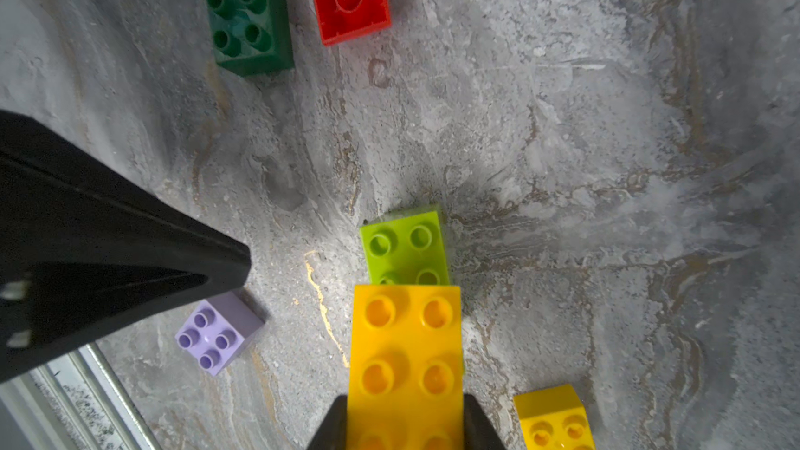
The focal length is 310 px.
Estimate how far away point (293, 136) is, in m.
0.169
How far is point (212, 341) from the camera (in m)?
0.171
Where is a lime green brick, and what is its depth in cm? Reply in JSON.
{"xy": [404, 243], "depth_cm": 12.4}
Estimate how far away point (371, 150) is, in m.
0.165
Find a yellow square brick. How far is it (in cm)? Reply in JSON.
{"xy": [552, 417], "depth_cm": 15.5}
